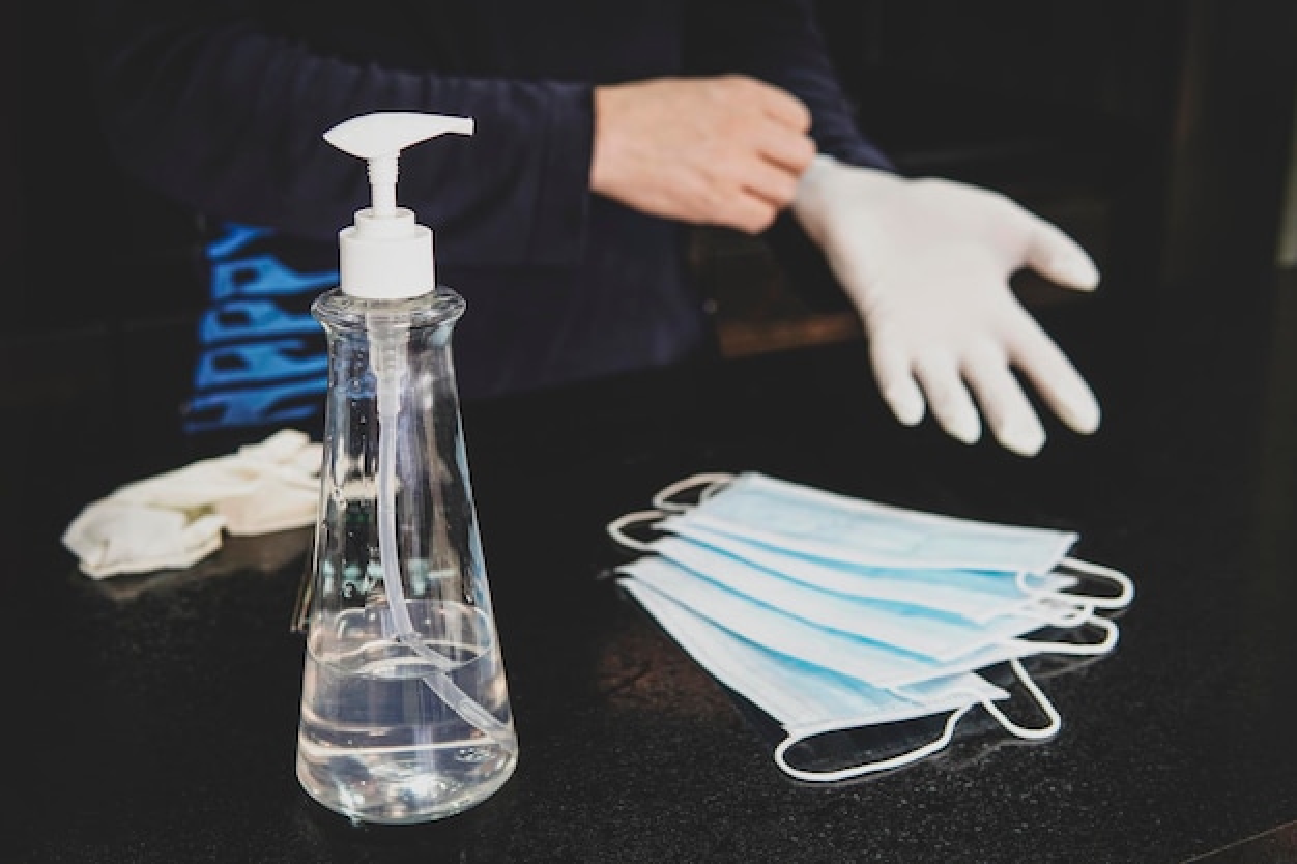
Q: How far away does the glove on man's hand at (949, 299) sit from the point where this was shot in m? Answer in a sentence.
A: In camera coordinates, the glove on man's hand at (949, 299) has a depth of 1.07 m.
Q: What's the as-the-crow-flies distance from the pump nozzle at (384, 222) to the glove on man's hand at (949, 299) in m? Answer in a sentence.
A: As the crow flies, the pump nozzle at (384, 222) to the glove on man's hand at (949, 299) is 0.39 m.
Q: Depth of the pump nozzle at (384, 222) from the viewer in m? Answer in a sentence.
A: The distance from the camera to the pump nozzle at (384, 222) is 0.73 m.
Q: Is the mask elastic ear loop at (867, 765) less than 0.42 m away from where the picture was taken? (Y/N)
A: N
